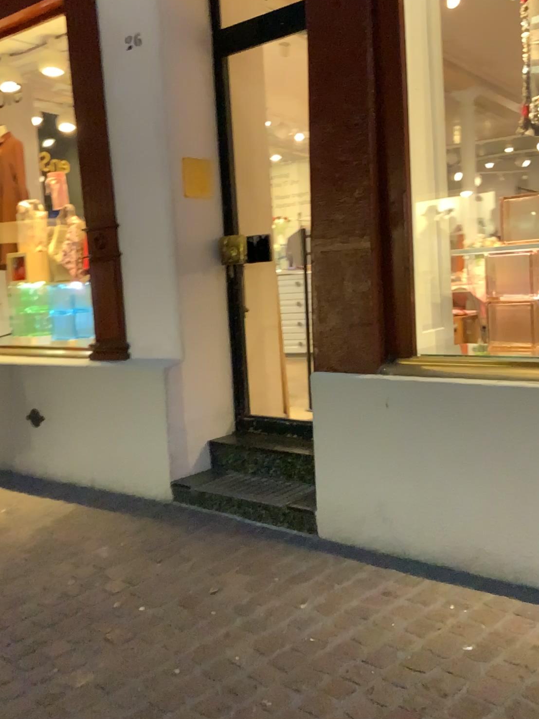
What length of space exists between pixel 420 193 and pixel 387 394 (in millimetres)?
812

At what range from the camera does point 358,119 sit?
2990mm

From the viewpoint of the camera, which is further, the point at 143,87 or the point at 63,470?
the point at 63,470

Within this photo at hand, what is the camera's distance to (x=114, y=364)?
4150mm

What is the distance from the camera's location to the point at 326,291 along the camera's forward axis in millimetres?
3096

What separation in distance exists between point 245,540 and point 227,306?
4.83 ft

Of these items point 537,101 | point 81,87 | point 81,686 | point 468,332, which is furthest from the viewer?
point 81,87

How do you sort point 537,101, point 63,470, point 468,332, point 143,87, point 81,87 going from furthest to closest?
point 63,470 > point 81,87 > point 143,87 > point 468,332 > point 537,101

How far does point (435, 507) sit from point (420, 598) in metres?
0.39

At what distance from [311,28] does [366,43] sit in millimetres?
261

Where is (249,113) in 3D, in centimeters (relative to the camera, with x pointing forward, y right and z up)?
(436, -12, 141)

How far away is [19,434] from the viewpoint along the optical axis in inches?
185

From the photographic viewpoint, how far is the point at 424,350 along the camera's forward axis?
3128mm

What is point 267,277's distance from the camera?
4315 mm

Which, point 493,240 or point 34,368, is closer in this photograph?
point 493,240

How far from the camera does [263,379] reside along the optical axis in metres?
4.43

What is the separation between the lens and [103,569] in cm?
310

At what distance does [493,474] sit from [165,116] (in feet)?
7.82

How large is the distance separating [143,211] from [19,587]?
1.94 m

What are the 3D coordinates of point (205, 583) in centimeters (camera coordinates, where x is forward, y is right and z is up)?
(290, -24, -83)

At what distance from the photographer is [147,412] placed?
156 inches

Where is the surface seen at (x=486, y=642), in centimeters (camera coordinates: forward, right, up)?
(235, 64, -83)

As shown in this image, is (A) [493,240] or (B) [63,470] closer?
(A) [493,240]
